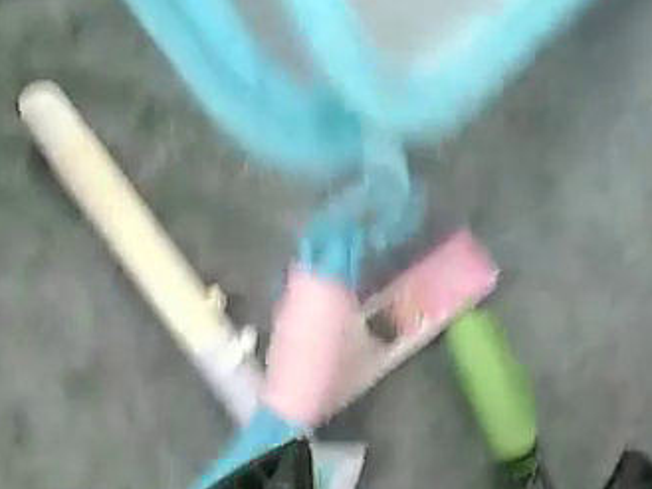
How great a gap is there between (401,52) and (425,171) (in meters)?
0.03

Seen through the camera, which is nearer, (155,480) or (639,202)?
(155,480)

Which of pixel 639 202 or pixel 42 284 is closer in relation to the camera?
pixel 42 284

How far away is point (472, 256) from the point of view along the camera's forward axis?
23.4 cm

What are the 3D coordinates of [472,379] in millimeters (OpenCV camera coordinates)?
(39, 36, 234)

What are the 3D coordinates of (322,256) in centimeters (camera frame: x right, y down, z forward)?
(-0.1, 0.3, 22.0)

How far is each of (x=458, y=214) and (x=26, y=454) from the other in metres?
0.13

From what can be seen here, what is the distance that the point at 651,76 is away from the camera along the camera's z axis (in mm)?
268

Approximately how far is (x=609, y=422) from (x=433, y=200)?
0.08 m

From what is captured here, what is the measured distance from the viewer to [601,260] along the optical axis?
0.25 meters

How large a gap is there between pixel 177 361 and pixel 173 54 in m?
0.08

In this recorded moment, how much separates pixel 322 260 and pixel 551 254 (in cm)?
7.3

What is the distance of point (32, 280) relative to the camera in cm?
22.2

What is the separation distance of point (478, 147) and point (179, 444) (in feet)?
0.37

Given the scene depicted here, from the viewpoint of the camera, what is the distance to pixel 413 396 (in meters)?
0.24

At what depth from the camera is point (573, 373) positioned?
0.25m

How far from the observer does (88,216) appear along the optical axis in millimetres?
227

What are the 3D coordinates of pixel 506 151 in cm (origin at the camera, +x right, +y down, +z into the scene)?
(5.1, -2.6, 25.2)

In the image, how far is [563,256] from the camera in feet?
0.82

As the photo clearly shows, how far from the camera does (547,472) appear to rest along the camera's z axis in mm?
242

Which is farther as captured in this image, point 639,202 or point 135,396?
point 639,202
